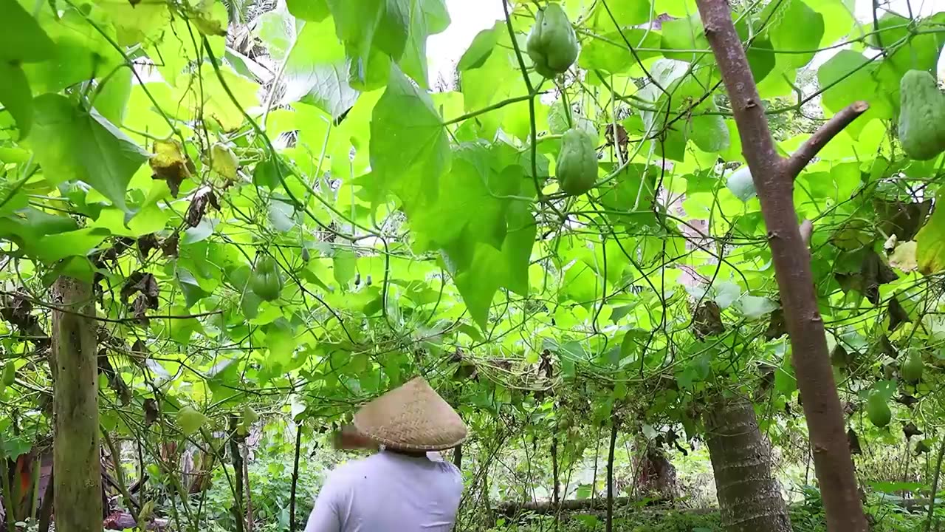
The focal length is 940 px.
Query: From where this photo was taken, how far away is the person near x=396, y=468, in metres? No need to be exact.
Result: approximately 3.41 metres
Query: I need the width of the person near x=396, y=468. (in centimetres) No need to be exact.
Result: approximately 51 centimetres
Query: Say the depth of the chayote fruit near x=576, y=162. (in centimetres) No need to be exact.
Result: approximately 159 centimetres
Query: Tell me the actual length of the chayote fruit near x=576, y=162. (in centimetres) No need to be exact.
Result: approximately 11 centimetres
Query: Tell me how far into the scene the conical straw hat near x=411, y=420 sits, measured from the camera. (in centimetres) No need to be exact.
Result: approximately 350 centimetres
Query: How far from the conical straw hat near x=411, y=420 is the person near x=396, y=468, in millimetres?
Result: approximately 189 millimetres
